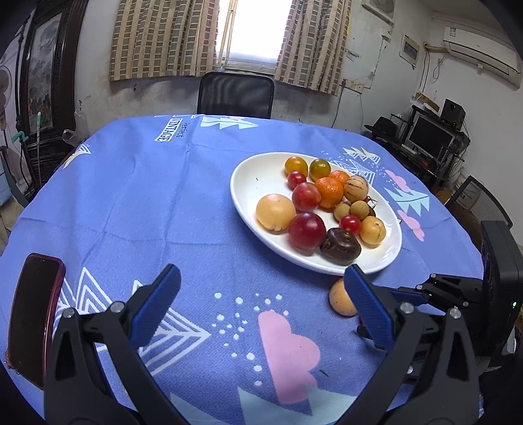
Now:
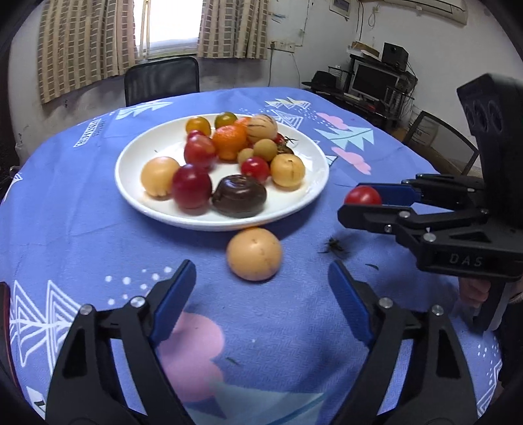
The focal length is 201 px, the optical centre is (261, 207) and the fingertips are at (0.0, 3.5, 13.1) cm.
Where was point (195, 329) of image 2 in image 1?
[299, 347]
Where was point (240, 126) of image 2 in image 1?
[338, 179]
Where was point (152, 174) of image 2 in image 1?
[270, 210]
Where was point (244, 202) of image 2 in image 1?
[349, 255]
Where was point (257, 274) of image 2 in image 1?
[351, 312]
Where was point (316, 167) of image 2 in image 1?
[392, 232]
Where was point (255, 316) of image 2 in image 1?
[341, 341]
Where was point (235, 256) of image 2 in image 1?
[338, 297]
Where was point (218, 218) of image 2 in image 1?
[324, 263]
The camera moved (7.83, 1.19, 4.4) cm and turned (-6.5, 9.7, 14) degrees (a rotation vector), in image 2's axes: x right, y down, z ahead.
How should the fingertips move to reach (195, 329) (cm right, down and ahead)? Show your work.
Same point in image 1: (299, 347)
Lens distortion: too large to triangulate
Depth ≈ 11.3 cm
Right of the camera ≈ -4.5 cm
Down from the camera ≈ 8.2 cm
From the fingertips = (right, down, depth) − fingertips = (-4.5, 8.2, 11.3) − (0.0, 3.5, 13.1) = (-4.5, 4.7, -1.8) cm
If I closed now, would that point be between the fingertips? no
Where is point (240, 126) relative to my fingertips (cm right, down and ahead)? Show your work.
Same point in image 1: (338, 179)
Lens distortion: too large to triangulate
Depth ≈ 25.9 cm
Right of the camera ≈ -2.9 cm
Down from the camera ≈ -11.2 cm
From the fingertips = (right, down, depth) − fingertips = (-2.9, -11.2, 25.9) − (0.0, 3.5, 13.1) = (-2.9, -14.7, 12.8) cm
If I closed now, would that point be between the fingertips? no
